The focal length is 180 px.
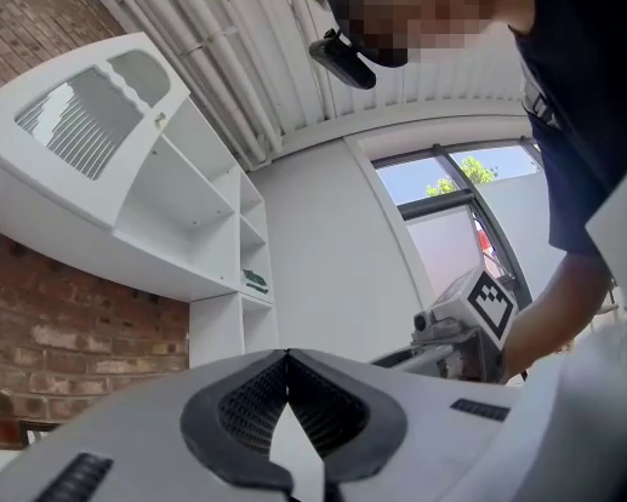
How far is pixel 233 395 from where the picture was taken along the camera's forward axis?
0.180ft

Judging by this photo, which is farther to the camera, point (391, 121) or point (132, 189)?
point (391, 121)

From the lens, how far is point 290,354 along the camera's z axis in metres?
0.096

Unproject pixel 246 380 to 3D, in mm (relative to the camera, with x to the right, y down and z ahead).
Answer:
(-27, 55, 64)

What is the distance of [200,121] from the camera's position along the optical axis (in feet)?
1.942

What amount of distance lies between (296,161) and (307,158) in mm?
115

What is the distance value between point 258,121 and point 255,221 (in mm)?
856

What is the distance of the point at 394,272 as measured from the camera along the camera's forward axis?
3.674ft

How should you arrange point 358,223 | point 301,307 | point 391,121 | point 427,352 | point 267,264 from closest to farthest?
point 427,352 < point 267,264 < point 301,307 < point 358,223 < point 391,121

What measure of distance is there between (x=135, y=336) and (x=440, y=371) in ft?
2.417

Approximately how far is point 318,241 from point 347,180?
0.622 meters

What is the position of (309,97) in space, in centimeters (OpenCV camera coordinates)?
(0.9, -150.3, 150.1)

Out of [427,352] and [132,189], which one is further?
[132,189]

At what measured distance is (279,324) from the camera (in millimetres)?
1116

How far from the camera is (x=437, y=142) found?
184.1cm

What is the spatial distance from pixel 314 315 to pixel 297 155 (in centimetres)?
155.0

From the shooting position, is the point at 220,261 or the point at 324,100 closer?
the point at 220,261

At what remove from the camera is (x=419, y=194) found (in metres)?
1.698

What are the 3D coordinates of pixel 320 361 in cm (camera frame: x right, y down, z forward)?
(0.5, 5.6, 8.5)

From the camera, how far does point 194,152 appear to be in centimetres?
69.2

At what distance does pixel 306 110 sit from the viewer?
161.1 cm

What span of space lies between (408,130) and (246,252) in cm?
201.1

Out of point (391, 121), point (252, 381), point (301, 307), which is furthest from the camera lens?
point (391, 121)
